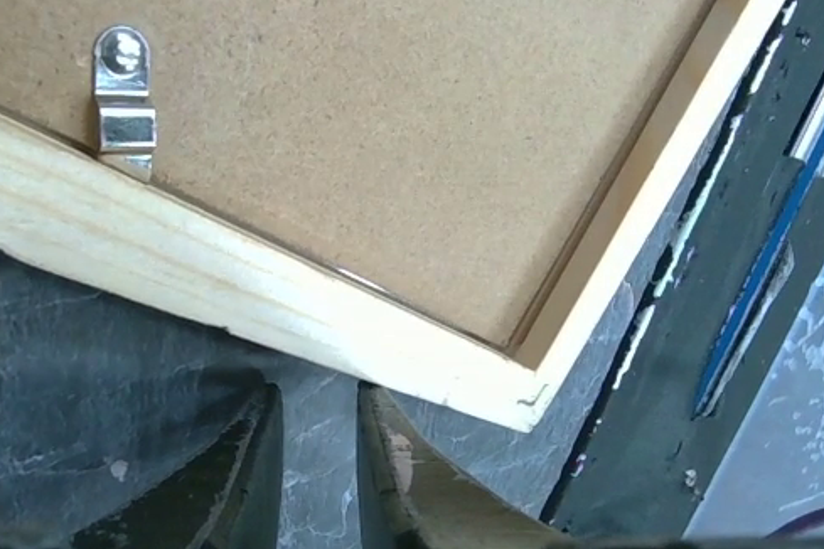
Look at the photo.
What's the depth to the metal clip? Answer in cm. No need to be exact. 10 cm
how long is the metal clip actually, not in the image
Answer in cm. No need to be exact. 2 cm
distance from camera to the rail? Answer in cm. No need to be exact. 10 cm
